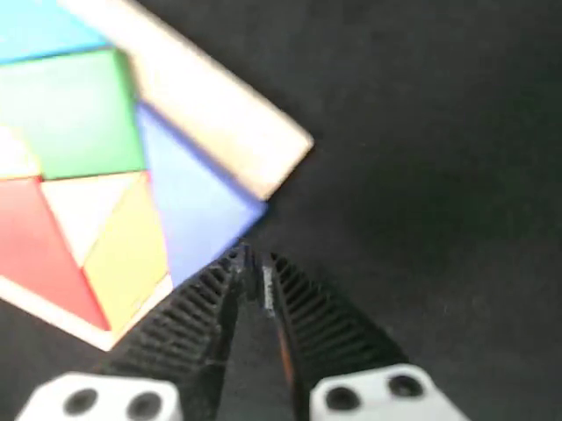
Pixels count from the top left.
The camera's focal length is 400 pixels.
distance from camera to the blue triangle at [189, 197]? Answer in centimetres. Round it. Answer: 13 cm
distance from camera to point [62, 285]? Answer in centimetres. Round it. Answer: 15 cm
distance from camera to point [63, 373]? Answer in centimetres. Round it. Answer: 18 cm
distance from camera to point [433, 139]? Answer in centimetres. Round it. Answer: 13 cm
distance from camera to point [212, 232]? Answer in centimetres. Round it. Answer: 14 cm
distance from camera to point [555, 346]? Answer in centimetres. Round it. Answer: 16 cm
